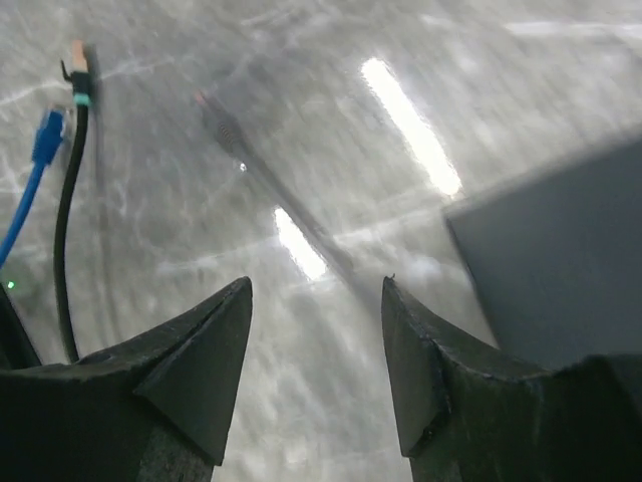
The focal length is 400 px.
> Seen from the camera, which is farther off, the surface at <300, 61> or the surface at <604, 345>?
The surface at <300, 61> is further.
> Which sits closer to the camera, the surface at <546, 170> or the surface at <197, 229>, in this frame?
The surface at <546, 170>, by the look of it.
> Give the depth of the surface at <351, 73> relative to the camera.
Estimated at 8.7 inches.
> The surface at <63, 217> vs the surface at <580, 257>, which is nearer the lens?
The surface at <580, 257>.
> Give an estimate of the distance between the surface at <63, 217> and the surface at <300, 61>.
Around 7.4 inches, point to point.
